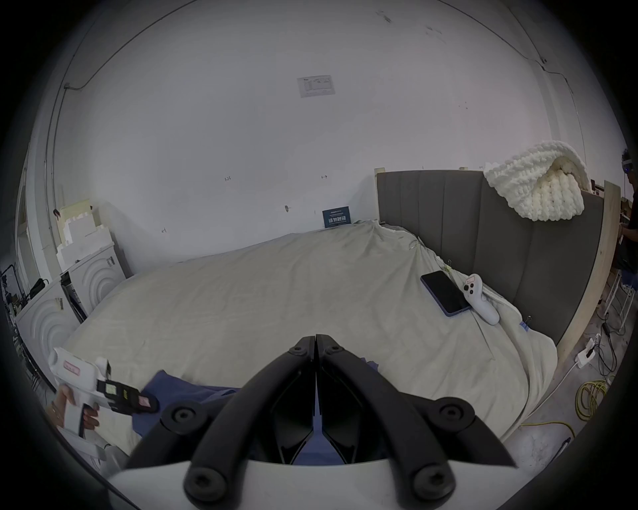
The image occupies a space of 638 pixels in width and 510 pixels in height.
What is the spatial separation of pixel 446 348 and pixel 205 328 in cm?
60.7

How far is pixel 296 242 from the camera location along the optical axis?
40.16 inches

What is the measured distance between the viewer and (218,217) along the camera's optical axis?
3.729 ft

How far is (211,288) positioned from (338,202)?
89.6cm

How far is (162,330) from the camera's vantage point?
45.1 centimetres

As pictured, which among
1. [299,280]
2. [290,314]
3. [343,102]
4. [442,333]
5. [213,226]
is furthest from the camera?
[213,226]

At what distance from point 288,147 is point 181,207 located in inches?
33.39

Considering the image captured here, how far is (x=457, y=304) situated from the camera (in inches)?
14.51

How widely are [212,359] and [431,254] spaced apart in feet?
2.29

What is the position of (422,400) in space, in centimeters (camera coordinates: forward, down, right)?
(5.2, 5.6, 4.0)

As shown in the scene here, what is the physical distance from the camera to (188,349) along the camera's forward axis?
1.263 ft

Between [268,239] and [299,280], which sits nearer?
[299,280]

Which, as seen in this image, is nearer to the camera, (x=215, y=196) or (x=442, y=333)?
(x=442, y=333)

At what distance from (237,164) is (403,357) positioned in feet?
4.11

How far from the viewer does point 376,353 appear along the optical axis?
0.33 metres

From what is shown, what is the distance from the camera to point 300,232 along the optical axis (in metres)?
1.24

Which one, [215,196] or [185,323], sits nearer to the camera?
[185,323]

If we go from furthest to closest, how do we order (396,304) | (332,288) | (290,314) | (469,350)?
(332,288), (290,314), (396,304), (469,350)

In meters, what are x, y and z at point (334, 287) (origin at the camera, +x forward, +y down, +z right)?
(0.553, 0.095, 0.046)

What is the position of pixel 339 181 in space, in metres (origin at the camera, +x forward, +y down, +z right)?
(1.139, -0.475, 0.130)

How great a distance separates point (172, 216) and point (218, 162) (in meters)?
0.53

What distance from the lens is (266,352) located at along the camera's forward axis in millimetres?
375

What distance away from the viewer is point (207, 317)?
507mm
